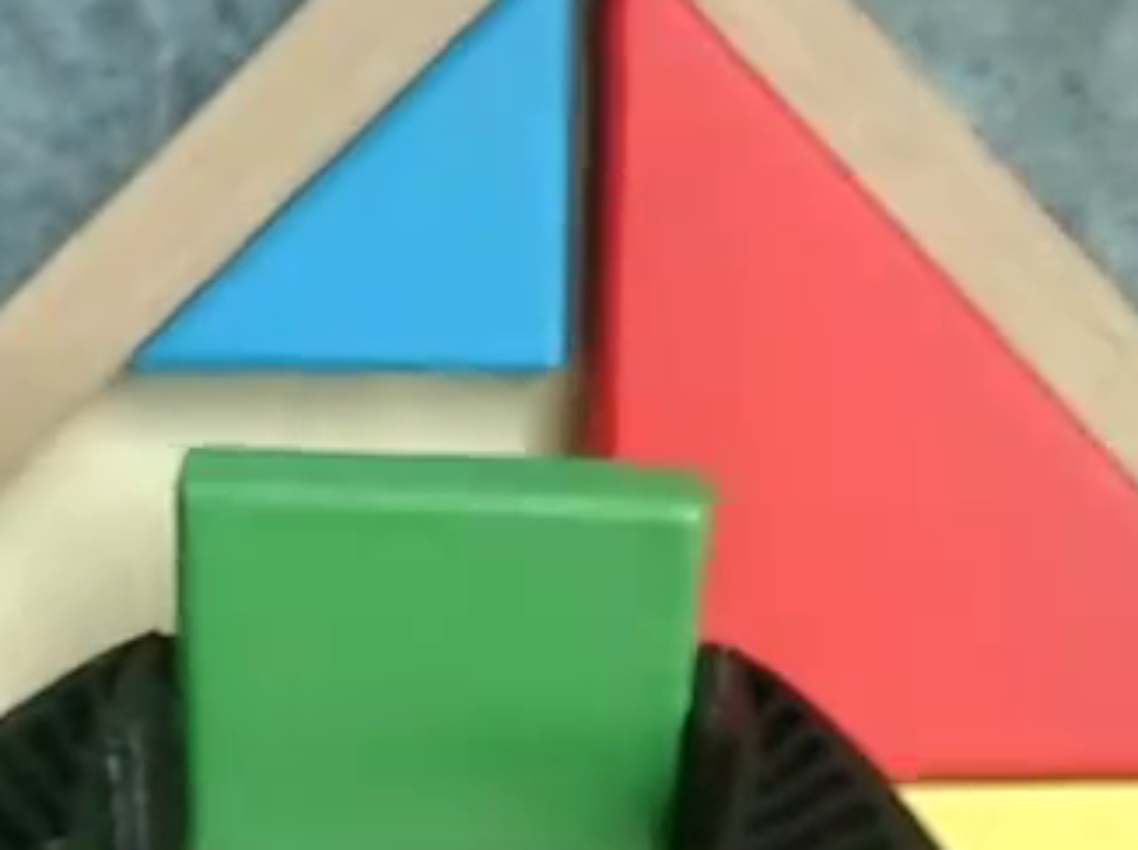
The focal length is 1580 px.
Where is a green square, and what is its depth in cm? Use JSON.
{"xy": [435, 680], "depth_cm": 10.8}
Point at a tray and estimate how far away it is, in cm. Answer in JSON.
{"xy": [75, 306], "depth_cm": 12.4}
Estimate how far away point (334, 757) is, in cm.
11.0
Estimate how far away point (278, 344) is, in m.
0.125
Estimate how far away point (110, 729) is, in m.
0.108
